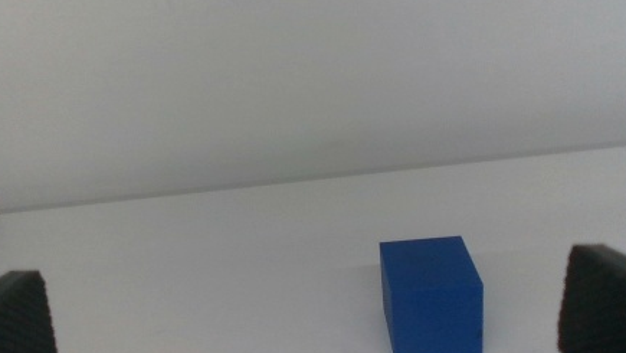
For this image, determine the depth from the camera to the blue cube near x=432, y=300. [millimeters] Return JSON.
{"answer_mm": 359}

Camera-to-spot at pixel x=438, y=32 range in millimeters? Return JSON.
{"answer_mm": 594}

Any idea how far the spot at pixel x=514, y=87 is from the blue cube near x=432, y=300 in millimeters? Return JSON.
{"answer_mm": 329}

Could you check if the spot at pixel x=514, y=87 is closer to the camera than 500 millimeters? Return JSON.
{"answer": false}

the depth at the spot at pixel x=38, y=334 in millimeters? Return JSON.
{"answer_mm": 112}

